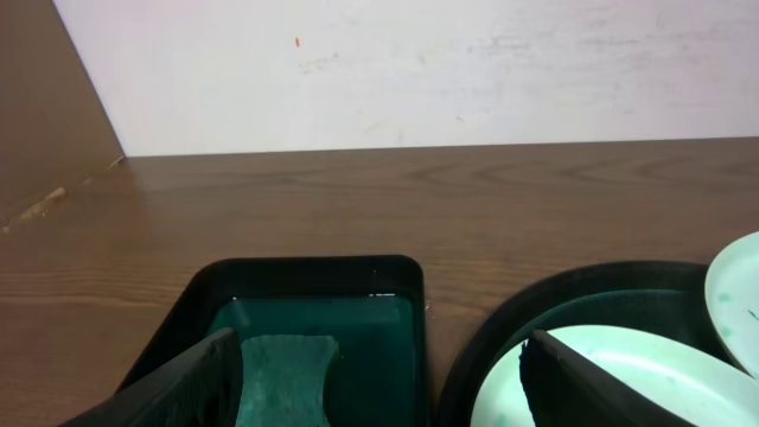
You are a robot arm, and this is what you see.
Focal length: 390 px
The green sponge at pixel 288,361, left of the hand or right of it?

Going by the photo, left.

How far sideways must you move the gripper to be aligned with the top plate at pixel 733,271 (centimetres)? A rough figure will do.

From here, 27 centimetres to the right.

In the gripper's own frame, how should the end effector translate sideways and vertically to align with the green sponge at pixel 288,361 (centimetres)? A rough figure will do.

Shift 6 centimetres to the left and 12 centimetres down.

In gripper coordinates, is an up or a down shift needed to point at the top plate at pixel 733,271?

For pointing at the top plate at pixel 733,271, the required vertical shift in the end effector's frame is down.

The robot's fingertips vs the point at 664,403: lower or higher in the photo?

The robot's fingertips are higher in the photo.

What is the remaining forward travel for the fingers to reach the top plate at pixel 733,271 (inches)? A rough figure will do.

Approx. 7 inches.

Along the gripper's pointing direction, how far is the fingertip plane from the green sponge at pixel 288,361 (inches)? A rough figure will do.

4 inches ahead.

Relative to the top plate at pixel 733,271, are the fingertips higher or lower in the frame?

In the frame, the fingertips appear lower than the top plate at pixel 733,271.

